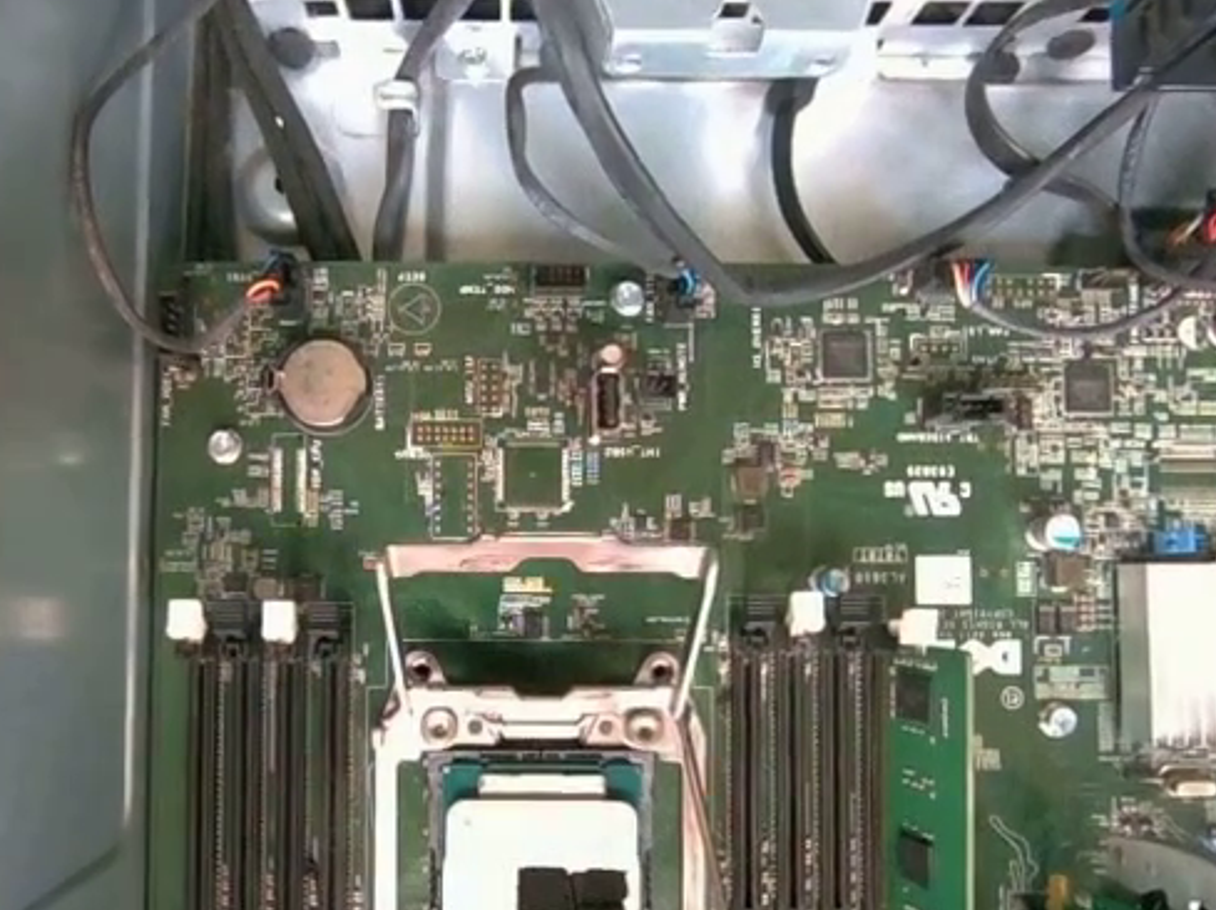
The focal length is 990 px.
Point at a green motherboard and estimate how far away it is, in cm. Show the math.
Pixel: (879, 505)
Opposite edges: (153, 660), (1166, 698)
Span in pixels = √((1166 − 153)² + (698 − 660)²) = 1014 px
Real span ≈ 23.1 cm
Depth = focal length × real span / span in pixels = 990 × 23.1 / 1014 = 22.6 cm
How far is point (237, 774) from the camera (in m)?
0.224
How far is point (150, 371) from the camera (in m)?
0.230
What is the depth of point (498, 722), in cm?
22.2
